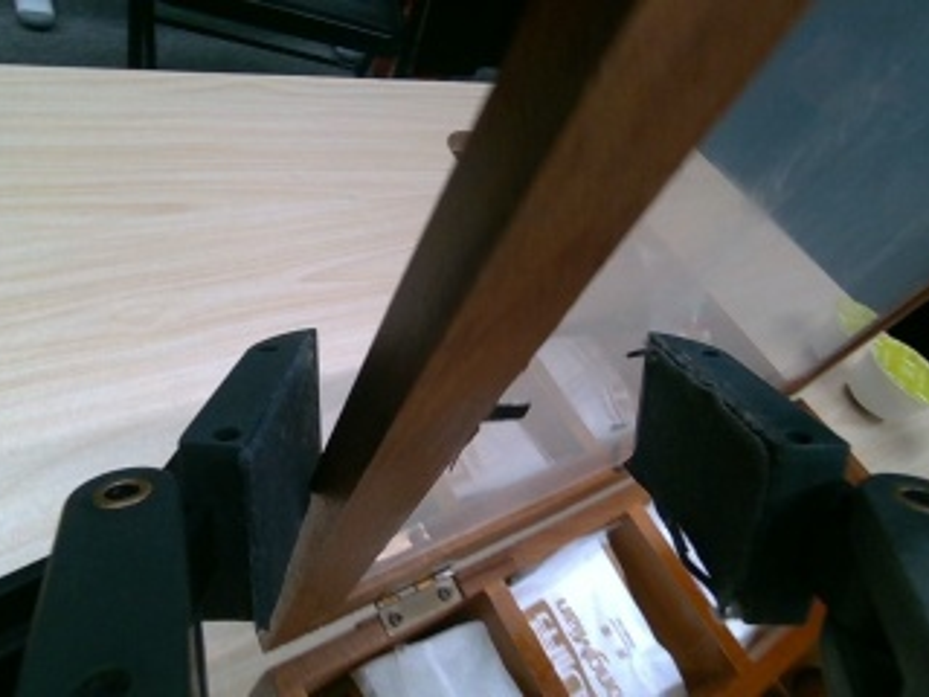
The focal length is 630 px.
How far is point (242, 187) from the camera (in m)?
0.321
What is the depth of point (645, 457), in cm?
9.4
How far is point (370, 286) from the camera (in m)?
0.308
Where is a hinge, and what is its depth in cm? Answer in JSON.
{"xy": [431, 596], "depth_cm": 16.9}
